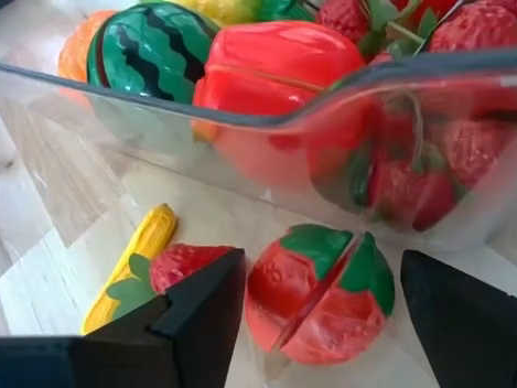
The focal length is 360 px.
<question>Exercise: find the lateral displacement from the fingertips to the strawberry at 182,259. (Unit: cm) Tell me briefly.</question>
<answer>5.0 cm to the left, approximately.</answer>
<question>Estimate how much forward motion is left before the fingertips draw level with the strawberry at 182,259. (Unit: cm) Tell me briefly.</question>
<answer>Estimated 1.8 cm.</answer>
